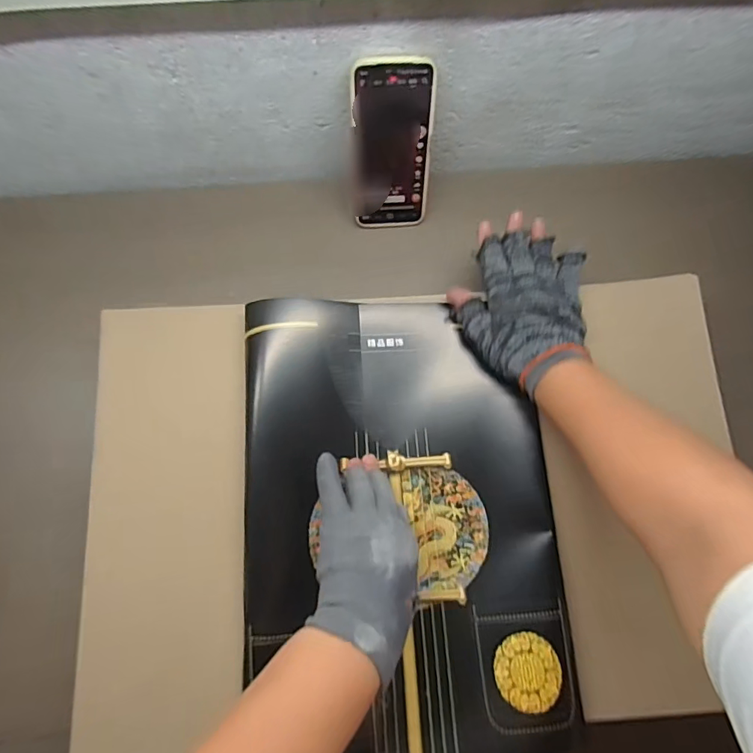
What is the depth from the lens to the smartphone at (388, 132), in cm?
48.9
